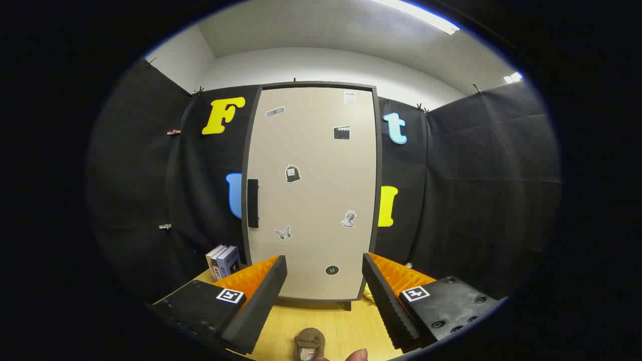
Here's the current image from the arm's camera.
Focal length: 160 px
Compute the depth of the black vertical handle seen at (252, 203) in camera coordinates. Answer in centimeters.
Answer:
43.2 centimeters
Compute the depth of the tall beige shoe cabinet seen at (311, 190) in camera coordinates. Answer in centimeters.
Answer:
44.0 centimeters
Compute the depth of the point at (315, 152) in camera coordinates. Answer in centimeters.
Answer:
44.9 centimeters
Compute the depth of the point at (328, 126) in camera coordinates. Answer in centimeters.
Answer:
45.4 centimeters
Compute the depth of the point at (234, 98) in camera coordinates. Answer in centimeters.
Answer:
81.8 centimeters
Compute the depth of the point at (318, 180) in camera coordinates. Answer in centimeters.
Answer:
44.3 centimeters
